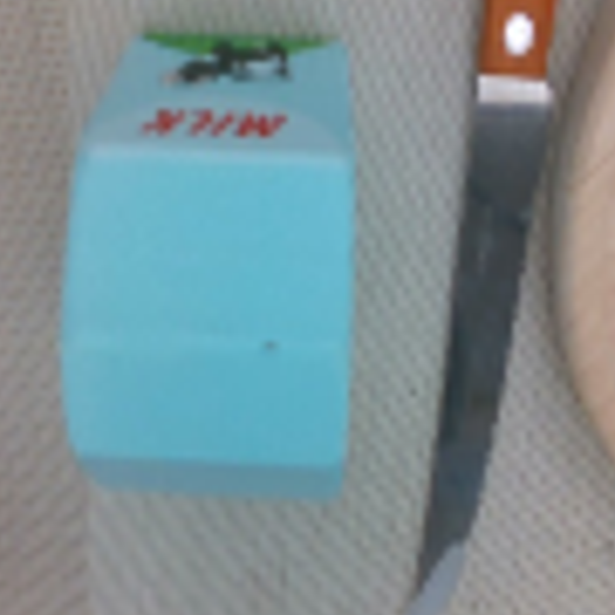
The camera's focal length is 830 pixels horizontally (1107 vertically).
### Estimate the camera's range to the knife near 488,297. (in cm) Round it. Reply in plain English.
Roughly 19 centimetres.

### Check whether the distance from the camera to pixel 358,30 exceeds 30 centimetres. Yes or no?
no

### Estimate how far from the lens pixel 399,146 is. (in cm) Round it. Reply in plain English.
Close to 19 centimetres.

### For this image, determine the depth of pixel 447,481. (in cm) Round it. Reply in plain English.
20 centimetres, roughly.

